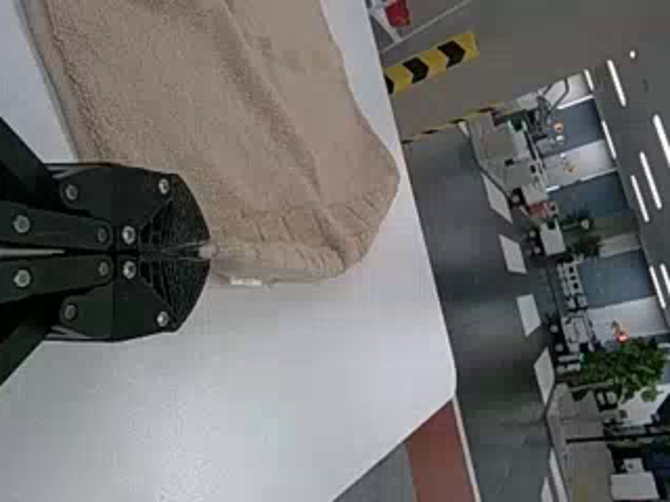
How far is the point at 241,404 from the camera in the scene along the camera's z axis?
267 millimetres

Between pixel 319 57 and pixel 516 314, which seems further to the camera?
pixel 516 314

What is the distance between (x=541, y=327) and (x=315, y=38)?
8087 mm

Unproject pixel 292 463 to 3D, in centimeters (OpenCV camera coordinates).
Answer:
(-2.7, 13.4, 28.7)

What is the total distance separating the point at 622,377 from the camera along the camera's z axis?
23.931ft

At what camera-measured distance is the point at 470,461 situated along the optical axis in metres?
3.020

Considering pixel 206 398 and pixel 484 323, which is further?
pixel 484 323

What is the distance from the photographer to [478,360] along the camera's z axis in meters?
3.759

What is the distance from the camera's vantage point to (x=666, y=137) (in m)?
6.924

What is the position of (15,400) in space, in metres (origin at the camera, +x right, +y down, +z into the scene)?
(-0.121, 0.057, 0.179)

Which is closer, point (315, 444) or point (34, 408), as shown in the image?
point (34, 408)

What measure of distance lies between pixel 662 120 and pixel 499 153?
2718 mm

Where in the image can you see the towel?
(225,113)

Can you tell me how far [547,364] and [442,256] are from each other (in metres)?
4.569

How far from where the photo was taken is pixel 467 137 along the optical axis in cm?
640.3

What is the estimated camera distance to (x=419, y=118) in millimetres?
2719

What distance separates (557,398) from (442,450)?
4928mm

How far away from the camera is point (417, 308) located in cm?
50.7
